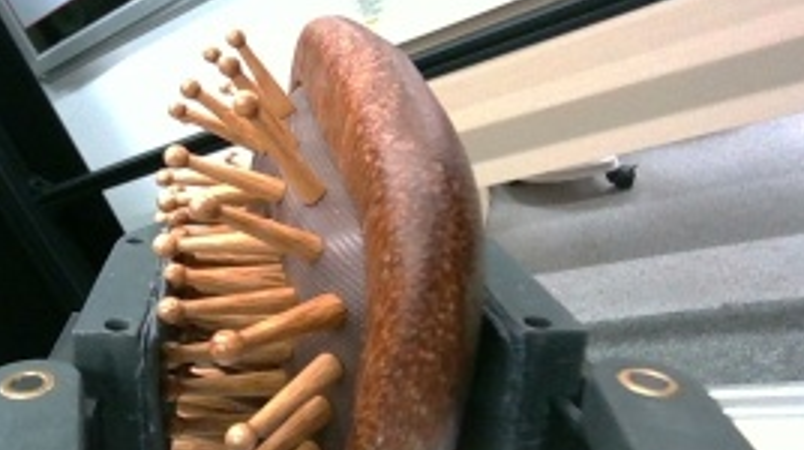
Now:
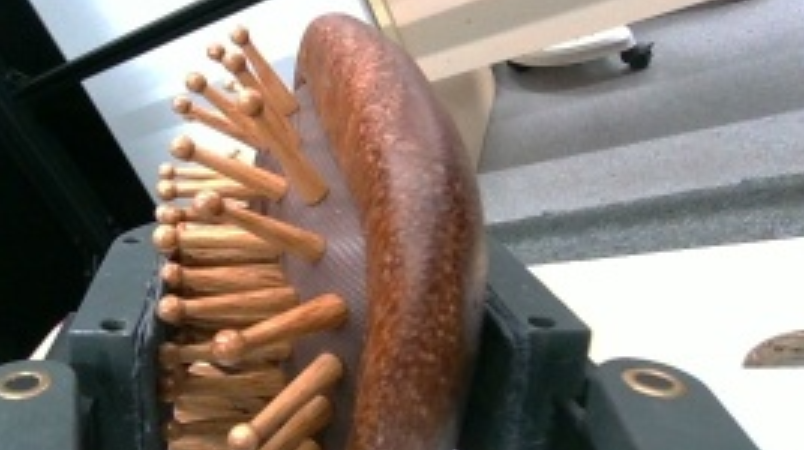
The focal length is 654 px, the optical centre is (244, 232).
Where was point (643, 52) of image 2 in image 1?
[627, 173]
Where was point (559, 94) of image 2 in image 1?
[550, 209]
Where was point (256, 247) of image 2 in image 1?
moved
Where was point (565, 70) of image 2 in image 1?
[556, 186]
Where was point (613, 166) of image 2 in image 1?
[601, 283]
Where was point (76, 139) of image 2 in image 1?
[92, 242]
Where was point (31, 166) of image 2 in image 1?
[48, 266]
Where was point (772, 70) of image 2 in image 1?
[746, 197]
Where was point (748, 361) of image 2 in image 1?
out of view
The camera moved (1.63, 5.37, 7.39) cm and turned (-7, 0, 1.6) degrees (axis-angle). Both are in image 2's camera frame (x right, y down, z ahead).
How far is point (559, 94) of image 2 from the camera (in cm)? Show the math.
Same point in image 1: (550, 209)
Lens distortion: small
Without the rotation = (550, 209) rotated by (7, 0, -1.6) degrees = (552, 120)
Disparity in y = 120 - 94 = 26 px
Pixels from centre = 120 - 232 = -112 px
Depth = (focal length * move down - pixels from centre * move ahead) / disparity = (654 * 5.37 - (-112) * 7.39) / 26 = (3511.98 - (-827.68)) / 26 = 4339.66 / 26 = 166.9 cm
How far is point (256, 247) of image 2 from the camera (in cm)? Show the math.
Same point in image 1: it moved, so can't triangulate
Depth: about 10.1 cm
